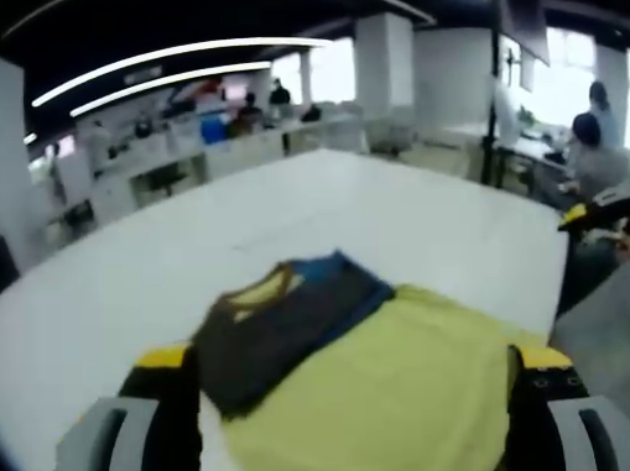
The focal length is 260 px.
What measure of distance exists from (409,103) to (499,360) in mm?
4859

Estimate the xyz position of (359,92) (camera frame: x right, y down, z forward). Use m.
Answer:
(0.740, -2.626, 4.251)

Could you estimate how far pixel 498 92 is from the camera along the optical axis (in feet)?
2.243

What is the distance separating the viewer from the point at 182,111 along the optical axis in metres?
5.116

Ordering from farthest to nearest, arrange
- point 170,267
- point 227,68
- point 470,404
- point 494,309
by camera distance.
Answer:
1. point 227,68
2. point 170,267
3. point 494,309
4. point 470,404

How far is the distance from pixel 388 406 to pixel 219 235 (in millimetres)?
532

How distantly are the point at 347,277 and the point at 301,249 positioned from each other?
0.463 ft

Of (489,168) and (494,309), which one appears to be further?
(489,168)

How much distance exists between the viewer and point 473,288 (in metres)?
0.367

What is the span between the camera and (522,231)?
0.483 meters

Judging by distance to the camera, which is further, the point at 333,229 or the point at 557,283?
the point at 333,229

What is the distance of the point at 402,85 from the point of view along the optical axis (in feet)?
12.751

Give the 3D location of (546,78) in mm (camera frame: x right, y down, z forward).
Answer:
(3300, -2401, 2190)

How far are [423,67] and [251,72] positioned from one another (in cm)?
405.5

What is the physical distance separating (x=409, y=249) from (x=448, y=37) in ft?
17.149

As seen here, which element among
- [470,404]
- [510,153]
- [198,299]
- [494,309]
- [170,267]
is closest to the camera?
[470,404]

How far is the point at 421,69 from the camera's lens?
411.3 centimetres

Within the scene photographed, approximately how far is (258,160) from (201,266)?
2153mm

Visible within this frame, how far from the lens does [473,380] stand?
9.14 inches

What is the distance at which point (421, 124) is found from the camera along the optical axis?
4.659 m

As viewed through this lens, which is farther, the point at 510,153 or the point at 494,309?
the point at 510,153

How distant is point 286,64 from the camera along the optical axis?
5576mm

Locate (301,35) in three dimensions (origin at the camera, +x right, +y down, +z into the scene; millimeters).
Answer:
(-475, -4438, 4616)
